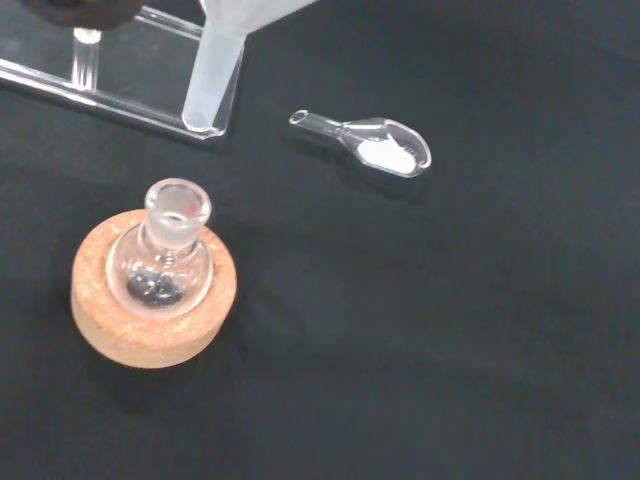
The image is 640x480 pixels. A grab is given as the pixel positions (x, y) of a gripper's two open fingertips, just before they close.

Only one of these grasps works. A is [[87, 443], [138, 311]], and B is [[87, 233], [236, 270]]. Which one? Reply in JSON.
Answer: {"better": "B", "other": "finger_hits_object"}

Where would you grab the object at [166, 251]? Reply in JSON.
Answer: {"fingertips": [[94, 197], [246, 248]]}

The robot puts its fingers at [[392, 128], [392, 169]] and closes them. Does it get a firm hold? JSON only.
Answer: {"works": true}

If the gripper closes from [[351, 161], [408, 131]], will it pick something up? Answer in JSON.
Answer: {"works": false, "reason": "slips"}

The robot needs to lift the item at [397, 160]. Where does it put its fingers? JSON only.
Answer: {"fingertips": [[378, 180], [383, 114]]}

